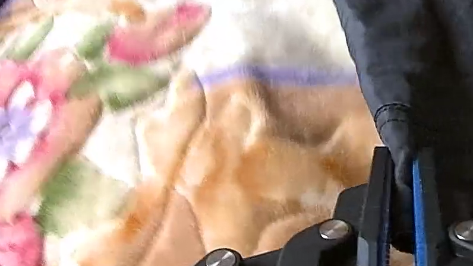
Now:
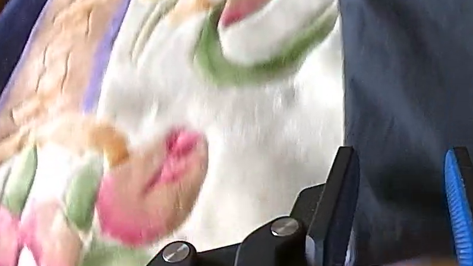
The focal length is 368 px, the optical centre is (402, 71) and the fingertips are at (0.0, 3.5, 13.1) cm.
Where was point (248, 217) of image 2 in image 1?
[236, 45]
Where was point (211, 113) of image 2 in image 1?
out of view
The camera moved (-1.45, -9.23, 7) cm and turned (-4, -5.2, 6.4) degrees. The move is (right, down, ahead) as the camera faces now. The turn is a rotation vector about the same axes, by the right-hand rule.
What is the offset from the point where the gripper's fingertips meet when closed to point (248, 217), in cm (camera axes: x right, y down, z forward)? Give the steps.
In image 1: (236, 45)
Lens distortion: too large to triangulate
Depth: about 15.8 cm
Right of the camera: about -7.5 cm
Down from the camera: about 7.1 cm
From the fingertips = (right, down, depth) - fingertips = (-7.5, 7.1, 15.8) - (0.0, 3.5, 13.1) = (-7.5, 3.6, 2.7) cm
Between the fingers? no
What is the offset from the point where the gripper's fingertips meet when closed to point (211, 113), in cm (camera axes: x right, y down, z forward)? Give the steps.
In image 1: out of view, so can't triangulate
Depth: about 20.0 cm
Right of the camera: about -11.5 cm
Down from the camera: about 2.5 cm
From the fingertips = (right, down, depth) - fingertips = (-11.5, 2.5, 20.0) - (0.0, 3.5, 13.1) = (-11.5, -1.0, 6.9) cm
Between the fingers? no
